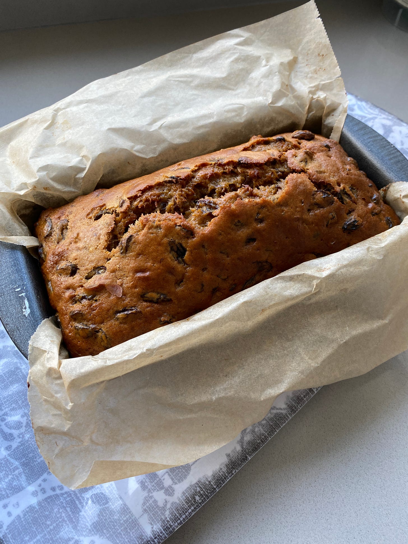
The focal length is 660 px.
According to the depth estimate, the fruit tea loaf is 38 centimetres from the camera.
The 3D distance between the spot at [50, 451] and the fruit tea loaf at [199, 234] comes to 14 centimetres.
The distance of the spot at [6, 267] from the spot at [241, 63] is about 21 centimetres.
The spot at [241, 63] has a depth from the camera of 46 centimetres.
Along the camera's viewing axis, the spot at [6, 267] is 38 centimetres out.
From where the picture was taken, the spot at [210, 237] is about 38 centimetres away.
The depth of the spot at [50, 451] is 35 centimetres.
